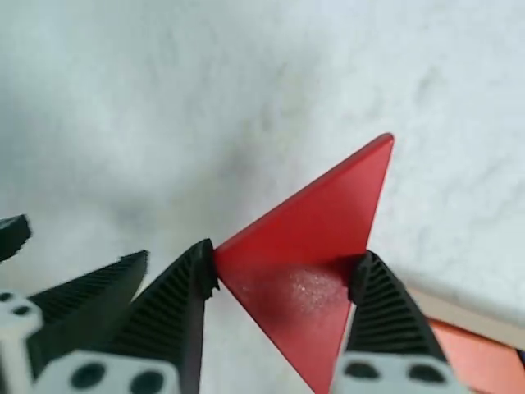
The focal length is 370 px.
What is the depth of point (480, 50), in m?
0.172
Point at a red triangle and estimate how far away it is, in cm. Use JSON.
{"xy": [312, 222], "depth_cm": 12.1}
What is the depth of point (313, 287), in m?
0.129
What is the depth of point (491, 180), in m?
0.176
